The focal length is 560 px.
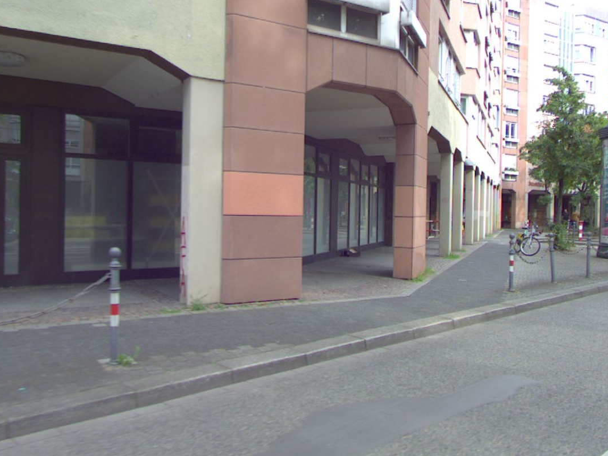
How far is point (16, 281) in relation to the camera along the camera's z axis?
8915mm

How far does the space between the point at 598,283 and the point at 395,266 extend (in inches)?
171

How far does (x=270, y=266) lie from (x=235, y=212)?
1009 millimetres

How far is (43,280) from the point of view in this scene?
30.0ft

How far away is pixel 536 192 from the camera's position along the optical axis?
5599 centimetres

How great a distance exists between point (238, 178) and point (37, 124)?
3.77m

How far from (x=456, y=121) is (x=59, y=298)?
13736 millimetres

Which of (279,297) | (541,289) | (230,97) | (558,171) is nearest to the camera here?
(230,97)

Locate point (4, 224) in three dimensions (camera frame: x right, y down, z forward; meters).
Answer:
(-4.89, -0.06, 8.79)

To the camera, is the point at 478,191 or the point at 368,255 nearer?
the point at 368,255

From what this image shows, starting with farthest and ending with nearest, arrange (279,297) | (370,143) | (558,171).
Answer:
(558,171), (370,143), (279,297)

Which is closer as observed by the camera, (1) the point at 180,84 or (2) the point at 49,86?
(1) the point at 180,84

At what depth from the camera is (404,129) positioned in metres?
11.7

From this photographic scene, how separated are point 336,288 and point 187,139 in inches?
145

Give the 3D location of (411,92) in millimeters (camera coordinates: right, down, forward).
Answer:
(2000, -2453, 10746)

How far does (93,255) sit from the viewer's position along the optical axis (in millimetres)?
9689

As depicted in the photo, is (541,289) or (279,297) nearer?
(279,297)

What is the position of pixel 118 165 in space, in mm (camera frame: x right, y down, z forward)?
(-3331, -1080, 9869)

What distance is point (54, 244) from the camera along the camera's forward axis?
30.4 ft

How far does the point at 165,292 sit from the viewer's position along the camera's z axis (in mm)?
8649

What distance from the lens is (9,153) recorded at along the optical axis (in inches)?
346

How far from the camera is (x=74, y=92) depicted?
30.5 feet

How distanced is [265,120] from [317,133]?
5.78 metres
